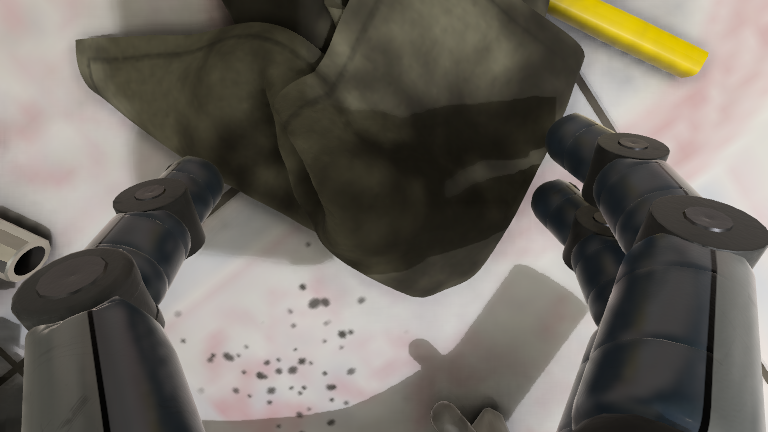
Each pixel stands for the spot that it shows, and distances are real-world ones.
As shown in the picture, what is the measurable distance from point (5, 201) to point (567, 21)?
0.859ft

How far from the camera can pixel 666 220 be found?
0.07m

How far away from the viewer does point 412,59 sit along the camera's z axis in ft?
0.42

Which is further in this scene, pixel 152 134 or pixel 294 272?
pixel 294 272

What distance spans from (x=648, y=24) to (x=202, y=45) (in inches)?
6.68

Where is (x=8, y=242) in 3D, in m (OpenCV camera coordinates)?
(-0.162, 0.011, 0.165)

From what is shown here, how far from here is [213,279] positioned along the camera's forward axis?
0.19m

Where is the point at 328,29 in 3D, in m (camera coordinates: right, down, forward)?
(-0.021, -0.071, 0.146)

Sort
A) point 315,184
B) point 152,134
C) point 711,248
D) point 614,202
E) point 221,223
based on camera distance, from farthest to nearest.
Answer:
point 221,223 → point 152,134 → point 315,184 → point 614,202 → point 711,248

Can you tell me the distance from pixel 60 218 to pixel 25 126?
4.3cm

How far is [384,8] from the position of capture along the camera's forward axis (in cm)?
12.5

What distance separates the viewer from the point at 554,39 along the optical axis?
13.4cm

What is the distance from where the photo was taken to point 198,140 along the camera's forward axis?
0.14 meters

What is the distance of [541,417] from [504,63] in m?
0.18

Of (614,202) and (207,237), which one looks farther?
(207,237)

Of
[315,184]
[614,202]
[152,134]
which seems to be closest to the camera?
[614,202]

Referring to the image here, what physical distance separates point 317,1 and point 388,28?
0.04m

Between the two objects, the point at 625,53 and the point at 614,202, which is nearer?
the point at 614,202

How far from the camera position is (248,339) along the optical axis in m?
0.19

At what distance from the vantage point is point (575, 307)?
7.32 inches

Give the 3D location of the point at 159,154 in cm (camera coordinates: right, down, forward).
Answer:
(-10.1, -2.8, 17.3)

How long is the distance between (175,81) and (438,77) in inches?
3.78

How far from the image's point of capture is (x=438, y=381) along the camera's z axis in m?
0.20
